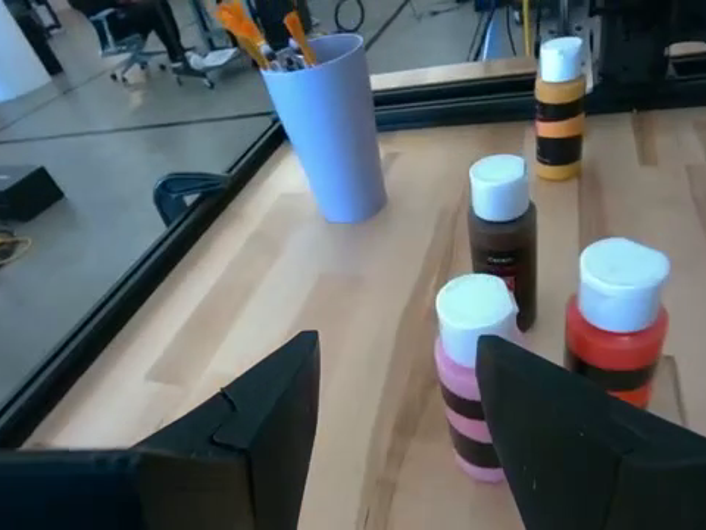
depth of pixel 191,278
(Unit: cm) 38.9
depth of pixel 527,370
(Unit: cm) 8.4
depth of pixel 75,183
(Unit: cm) 294.2
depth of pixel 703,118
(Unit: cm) 39.0
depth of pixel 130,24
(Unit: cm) 390.7
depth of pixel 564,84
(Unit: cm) 32.7
